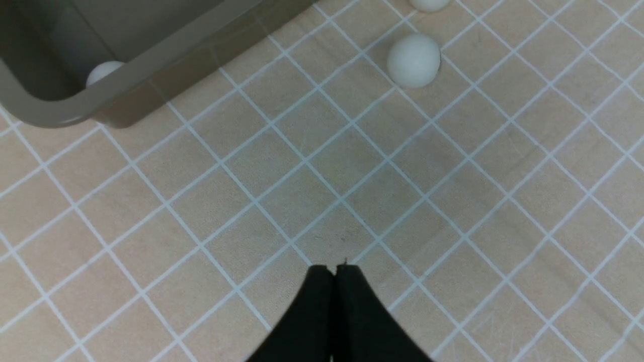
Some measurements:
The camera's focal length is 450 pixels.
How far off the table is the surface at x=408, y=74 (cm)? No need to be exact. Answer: Approx. 3 centimetres.
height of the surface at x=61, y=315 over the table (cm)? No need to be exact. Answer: Approx. 0 centimetres.
